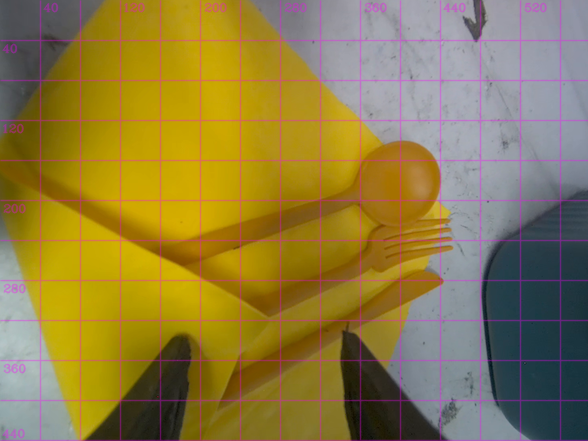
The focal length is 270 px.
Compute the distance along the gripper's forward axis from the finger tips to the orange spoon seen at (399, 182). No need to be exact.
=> about 61 mm
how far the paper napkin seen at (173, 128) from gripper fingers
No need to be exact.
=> about 81 mm
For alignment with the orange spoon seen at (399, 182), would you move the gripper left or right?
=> right
